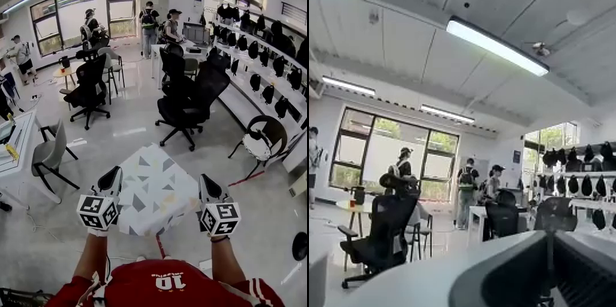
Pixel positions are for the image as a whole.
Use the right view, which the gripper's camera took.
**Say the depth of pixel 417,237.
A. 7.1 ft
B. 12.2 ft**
A

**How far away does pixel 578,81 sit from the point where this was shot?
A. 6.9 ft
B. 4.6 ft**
A

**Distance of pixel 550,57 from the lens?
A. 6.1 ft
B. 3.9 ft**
A

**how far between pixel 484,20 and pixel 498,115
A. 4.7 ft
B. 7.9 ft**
B

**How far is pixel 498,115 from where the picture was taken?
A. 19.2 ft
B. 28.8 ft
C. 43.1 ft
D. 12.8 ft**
D

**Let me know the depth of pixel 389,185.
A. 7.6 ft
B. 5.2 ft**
B

